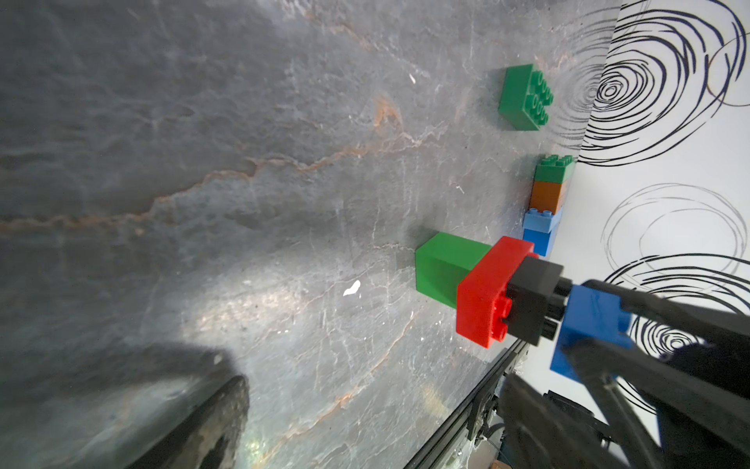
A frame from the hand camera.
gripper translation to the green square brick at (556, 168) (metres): 0.230 to the right, 0.012 up, 0.266 forward
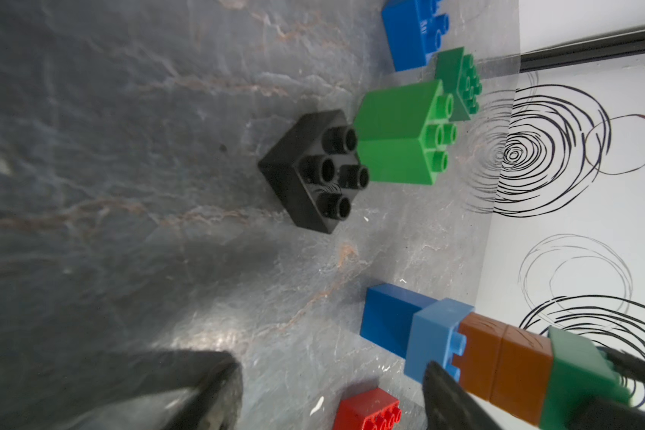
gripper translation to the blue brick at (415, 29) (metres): 0.045 to the right, 0.115 up, 0.102 forward
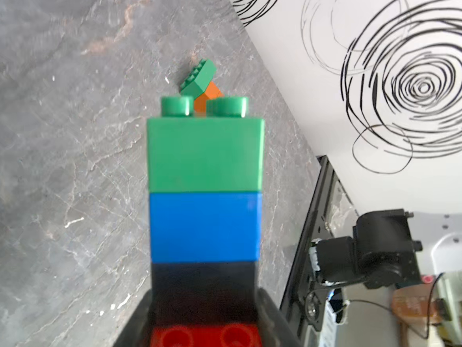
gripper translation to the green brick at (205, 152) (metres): 0.000 to the right, 0.054 up, 0.003 forward
